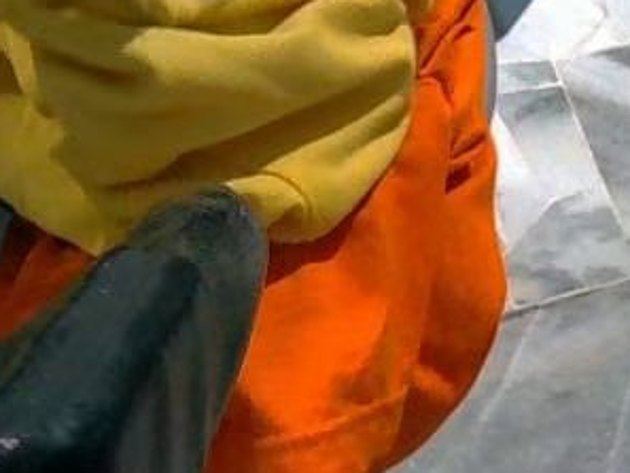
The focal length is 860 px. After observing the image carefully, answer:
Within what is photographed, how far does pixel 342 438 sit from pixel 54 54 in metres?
0.137

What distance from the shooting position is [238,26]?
0.261m

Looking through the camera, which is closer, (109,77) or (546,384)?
(109,77)

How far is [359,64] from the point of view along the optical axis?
10.53 inches

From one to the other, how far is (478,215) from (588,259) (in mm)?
740

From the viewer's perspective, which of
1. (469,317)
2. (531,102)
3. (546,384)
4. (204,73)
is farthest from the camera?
(531,102)

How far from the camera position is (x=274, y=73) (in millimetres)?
254

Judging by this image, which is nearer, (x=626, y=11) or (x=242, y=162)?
(x=242, y=162)

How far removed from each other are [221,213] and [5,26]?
0.187m

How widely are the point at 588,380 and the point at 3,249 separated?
0.758m

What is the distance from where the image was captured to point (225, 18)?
259 mm

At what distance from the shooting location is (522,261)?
3.243 feet

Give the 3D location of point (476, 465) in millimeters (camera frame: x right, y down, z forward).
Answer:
(166, 237, 863)

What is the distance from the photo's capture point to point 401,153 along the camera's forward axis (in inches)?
11.52

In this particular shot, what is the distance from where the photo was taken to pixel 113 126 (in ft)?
0.826

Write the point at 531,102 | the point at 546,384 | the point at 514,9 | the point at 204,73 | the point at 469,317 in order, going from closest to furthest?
the point at 204,73
the point at 469,317
the point at 514,9
the point at 546,384
the point at 531,102

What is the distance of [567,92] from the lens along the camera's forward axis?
1117mm

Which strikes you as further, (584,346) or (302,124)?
(584,346)

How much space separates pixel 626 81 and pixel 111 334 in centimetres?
118.1

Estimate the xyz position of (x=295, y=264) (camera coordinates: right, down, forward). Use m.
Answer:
(-0.005, 0.009, 0.273)

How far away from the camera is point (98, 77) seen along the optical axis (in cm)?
25.0

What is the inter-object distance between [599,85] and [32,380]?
116.1cm

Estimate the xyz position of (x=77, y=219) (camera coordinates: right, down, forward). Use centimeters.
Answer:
(-6.8, -0.4, 26.7)
